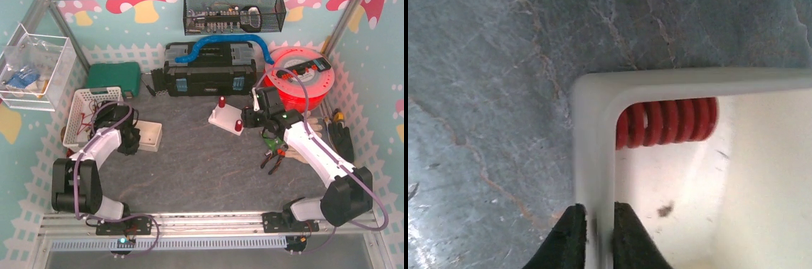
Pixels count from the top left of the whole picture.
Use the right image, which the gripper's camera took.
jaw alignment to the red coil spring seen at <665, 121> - Right 2.9 centimetres, then up 2.2 centimetres
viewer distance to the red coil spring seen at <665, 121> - 12.6 centimetres
